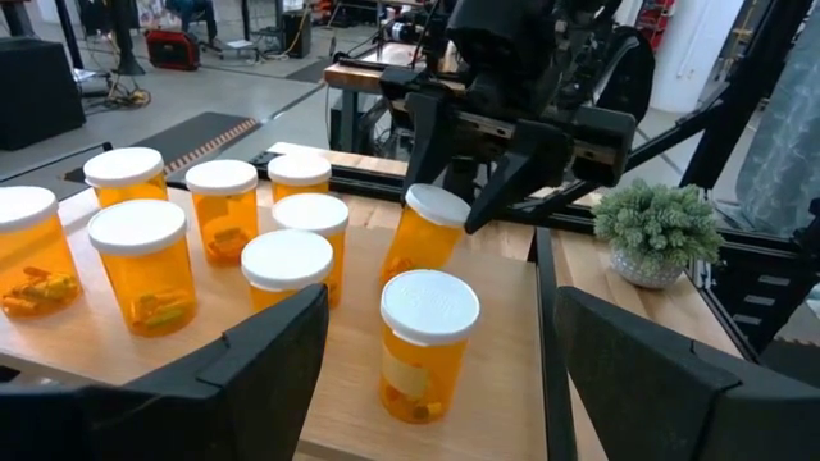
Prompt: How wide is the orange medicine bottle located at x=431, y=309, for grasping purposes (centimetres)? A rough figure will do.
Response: It's about 4 centimetres across.

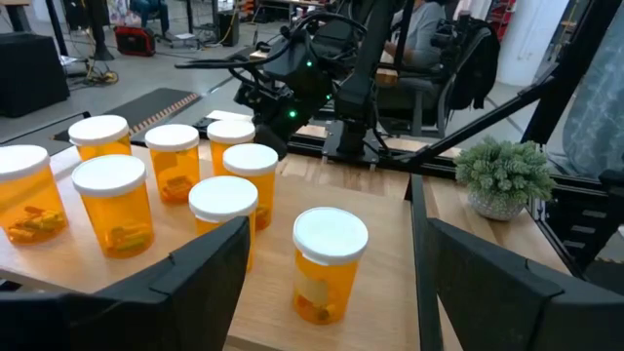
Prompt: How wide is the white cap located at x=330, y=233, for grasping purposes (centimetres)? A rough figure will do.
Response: It's about 4 centimetres across.

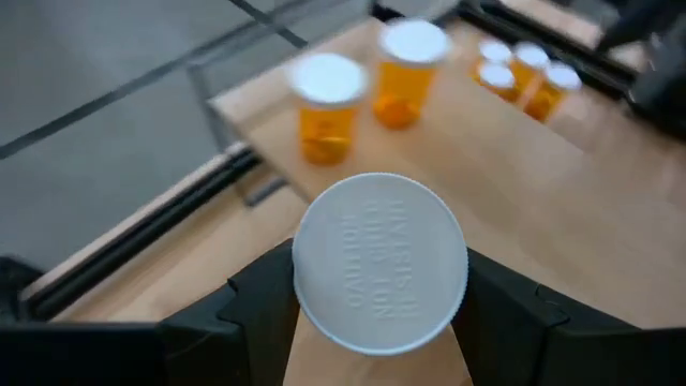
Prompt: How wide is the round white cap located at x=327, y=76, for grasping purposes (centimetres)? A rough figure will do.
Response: It's about 5 centimetres across.

